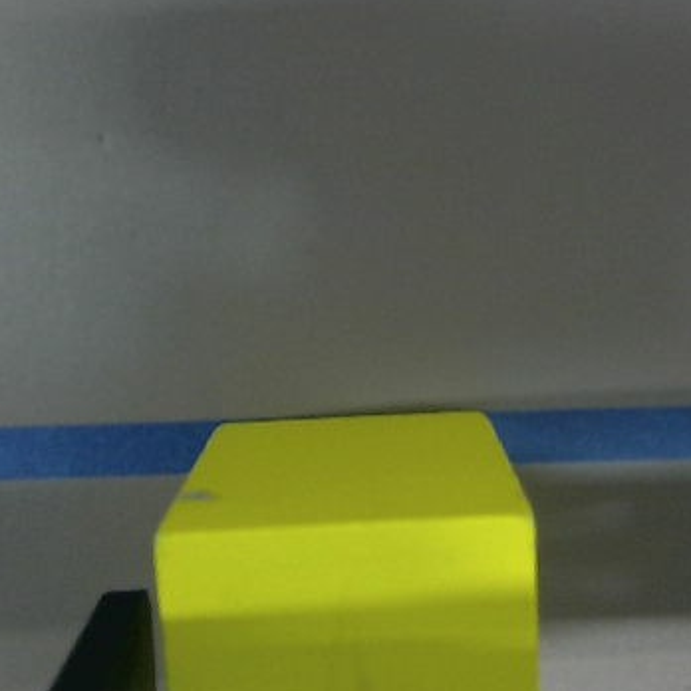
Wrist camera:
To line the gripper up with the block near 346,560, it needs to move 1.3 centimeters left.
